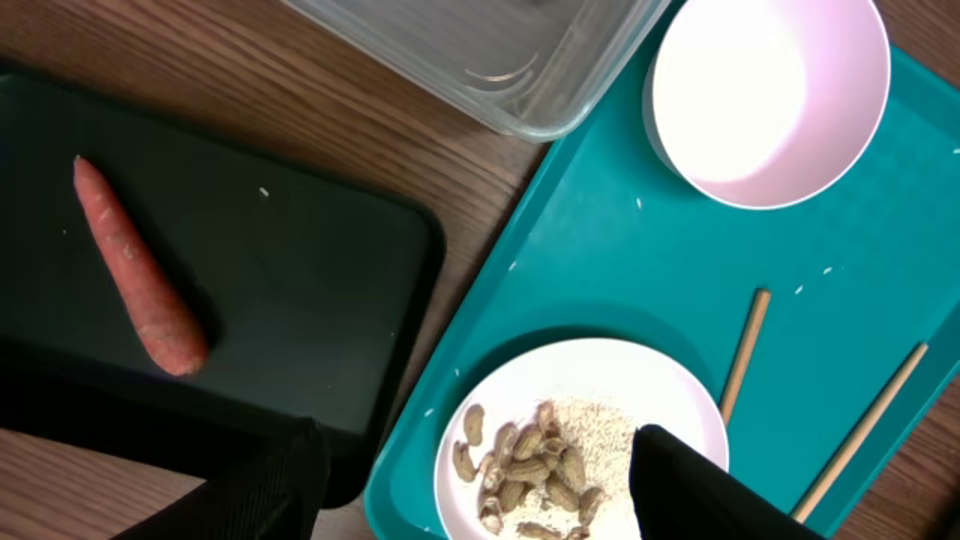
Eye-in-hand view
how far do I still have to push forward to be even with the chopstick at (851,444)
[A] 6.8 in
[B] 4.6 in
A
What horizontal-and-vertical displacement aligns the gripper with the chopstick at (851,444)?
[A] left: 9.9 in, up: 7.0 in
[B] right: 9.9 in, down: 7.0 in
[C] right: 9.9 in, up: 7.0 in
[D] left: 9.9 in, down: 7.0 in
B
